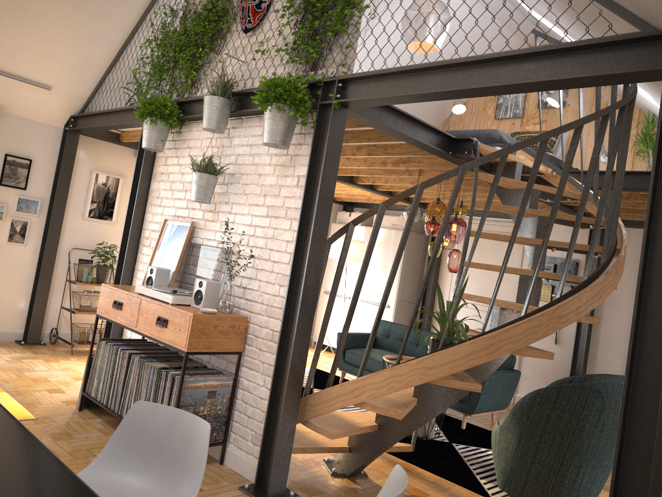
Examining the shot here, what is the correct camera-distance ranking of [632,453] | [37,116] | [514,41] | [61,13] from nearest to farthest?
1. [632,453]
2. [61,13]
3. [37,116]
4. [514,41]

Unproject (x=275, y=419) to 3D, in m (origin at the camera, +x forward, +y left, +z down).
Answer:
(3.43, 0.33, 1.17)

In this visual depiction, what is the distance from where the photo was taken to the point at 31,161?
20.1ft

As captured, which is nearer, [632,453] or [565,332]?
[632,453]

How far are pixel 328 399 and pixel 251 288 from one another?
3.01 feet

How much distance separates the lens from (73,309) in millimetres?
6262

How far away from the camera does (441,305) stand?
11.0ft

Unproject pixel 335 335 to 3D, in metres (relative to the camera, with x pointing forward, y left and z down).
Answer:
(8.80, -0.06, 1.71)

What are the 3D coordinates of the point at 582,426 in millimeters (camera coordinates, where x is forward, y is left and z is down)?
(3628, -1591, 1282)

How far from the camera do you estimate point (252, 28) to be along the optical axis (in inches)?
166

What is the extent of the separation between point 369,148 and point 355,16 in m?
1.70

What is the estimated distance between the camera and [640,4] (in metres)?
2.13

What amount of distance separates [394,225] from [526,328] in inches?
211

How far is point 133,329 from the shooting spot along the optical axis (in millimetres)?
3915

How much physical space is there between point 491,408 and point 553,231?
2.68m

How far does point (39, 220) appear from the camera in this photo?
626 centimetres

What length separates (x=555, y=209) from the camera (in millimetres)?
3254

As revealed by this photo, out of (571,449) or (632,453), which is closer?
(632,453)

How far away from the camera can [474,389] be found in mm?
3095

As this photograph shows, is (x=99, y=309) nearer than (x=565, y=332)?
Yes

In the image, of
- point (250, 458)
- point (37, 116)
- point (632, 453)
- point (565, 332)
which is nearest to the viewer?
point (632, 453)

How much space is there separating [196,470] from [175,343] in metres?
1.90

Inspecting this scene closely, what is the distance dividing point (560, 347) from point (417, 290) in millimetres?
2182
